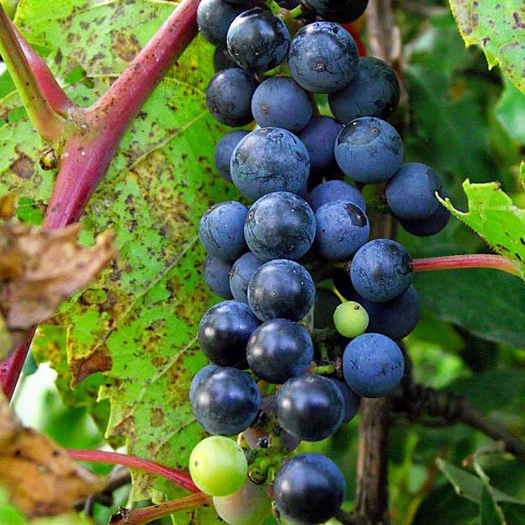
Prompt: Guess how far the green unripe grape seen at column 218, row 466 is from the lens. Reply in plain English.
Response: The depth is 7.9 inches.

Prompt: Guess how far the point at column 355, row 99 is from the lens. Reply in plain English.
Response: The depth is 9.2 inches.

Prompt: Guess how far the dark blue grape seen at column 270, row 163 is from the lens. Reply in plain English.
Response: The depth is 8.5 inches.

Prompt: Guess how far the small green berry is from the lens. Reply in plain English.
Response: The depth is 8.3 inches.

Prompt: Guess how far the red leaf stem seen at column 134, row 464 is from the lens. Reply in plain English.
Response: The depth is 9.2 inches.

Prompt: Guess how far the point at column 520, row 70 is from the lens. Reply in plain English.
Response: The depth is 9.0 inches.

